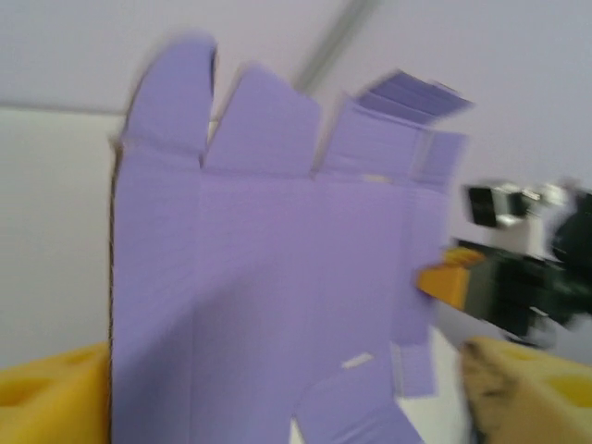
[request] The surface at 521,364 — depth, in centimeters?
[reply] 7.6 cm
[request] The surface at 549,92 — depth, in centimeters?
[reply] 58.3 cm
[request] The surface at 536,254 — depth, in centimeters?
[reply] 33.1 cm
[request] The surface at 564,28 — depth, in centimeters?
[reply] 54.9 cm
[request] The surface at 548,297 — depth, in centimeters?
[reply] 29.7 cm
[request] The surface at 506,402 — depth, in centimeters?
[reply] 7.4 cm
